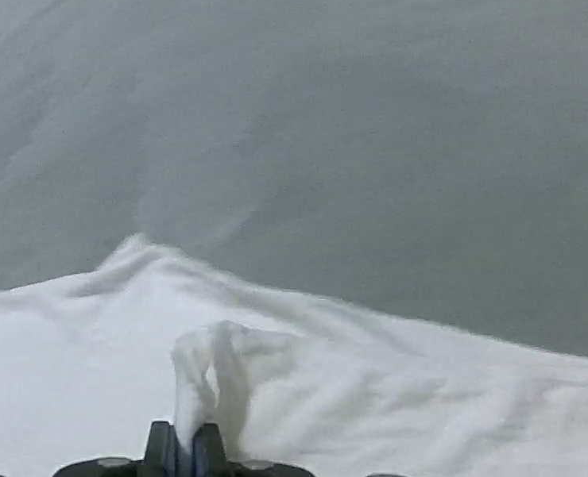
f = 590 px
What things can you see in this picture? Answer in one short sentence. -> A dark gripper, a white cloth and a plain grey surface.
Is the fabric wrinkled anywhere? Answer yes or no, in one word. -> Yes
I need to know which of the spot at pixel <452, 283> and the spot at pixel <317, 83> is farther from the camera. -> the spot at pixel <317, 83>
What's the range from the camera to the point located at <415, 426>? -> 18 cm
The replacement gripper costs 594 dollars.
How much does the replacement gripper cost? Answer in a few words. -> 594 dollars
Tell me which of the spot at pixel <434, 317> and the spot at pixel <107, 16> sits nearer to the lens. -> the spot at pixel <434, 317>
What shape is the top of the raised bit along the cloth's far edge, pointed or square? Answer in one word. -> Pointed
